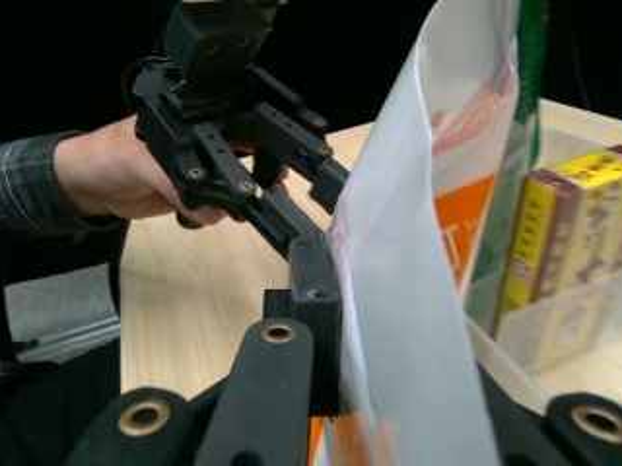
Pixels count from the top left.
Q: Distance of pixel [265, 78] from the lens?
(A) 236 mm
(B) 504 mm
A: (A) 236 mm
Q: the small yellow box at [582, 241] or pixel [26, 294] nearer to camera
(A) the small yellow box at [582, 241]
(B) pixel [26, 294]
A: (A) the small yellow box at [582, 241]
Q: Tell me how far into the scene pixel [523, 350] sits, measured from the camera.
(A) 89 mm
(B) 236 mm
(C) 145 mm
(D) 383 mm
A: (B) 236 mm
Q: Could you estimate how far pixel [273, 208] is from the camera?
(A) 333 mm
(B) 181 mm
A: (B) 181 mm
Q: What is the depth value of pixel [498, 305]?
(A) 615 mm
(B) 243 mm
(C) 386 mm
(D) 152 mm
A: (B) 243 mm
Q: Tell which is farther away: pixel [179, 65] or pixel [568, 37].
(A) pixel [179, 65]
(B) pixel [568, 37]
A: (B) pixel [568, 37]
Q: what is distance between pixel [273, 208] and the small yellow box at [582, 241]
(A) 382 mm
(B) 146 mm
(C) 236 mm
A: (B) 146 mm
